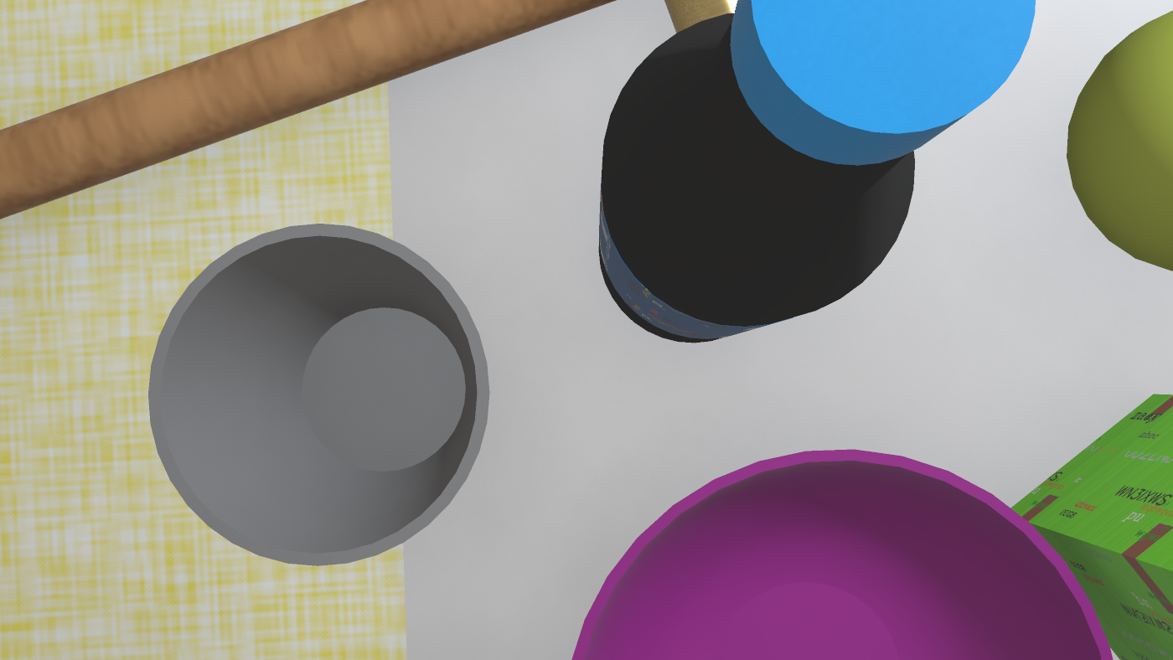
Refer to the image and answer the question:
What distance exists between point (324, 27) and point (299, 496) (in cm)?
14.0

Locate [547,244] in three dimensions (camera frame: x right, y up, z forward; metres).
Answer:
(-0.012, 0.027, 0.344)

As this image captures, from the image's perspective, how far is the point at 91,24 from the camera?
1.148 feet

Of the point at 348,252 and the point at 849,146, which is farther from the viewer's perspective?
the point at 348,252

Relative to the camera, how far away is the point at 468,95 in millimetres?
347

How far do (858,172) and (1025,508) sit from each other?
0.753ft

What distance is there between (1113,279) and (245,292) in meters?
0.264

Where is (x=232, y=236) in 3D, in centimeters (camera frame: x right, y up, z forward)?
(-11.4, 3.0, 34.7)

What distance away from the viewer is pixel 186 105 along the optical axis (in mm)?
322

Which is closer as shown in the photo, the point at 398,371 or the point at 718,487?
the point at 718,487

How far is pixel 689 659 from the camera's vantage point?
33.3cm

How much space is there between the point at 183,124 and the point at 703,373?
0.176 meters

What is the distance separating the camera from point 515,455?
34.2 cm

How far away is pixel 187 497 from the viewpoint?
0.258m

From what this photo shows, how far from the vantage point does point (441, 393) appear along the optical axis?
0.339 m

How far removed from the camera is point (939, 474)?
287 mm

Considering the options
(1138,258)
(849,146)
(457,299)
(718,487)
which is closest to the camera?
(849,146)
